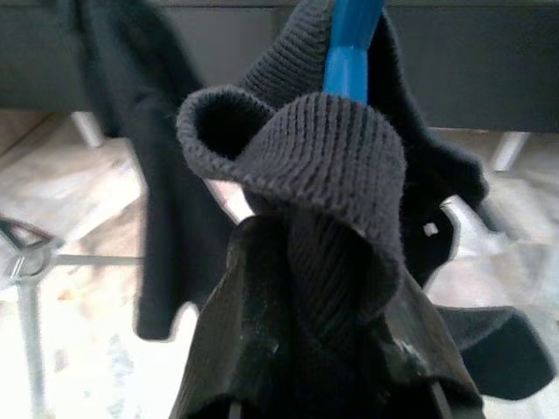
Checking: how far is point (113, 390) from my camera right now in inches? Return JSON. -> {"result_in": 30.7}
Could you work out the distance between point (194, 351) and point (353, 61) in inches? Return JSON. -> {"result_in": 2.7}
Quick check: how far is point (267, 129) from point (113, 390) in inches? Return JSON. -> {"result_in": 35.8}
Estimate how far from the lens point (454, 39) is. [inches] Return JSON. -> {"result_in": 33.4}
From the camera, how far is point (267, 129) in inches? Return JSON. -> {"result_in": 2.6}
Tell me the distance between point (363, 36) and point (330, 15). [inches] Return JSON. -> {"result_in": 0.4}
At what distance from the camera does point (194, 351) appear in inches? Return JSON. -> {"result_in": 2.4}
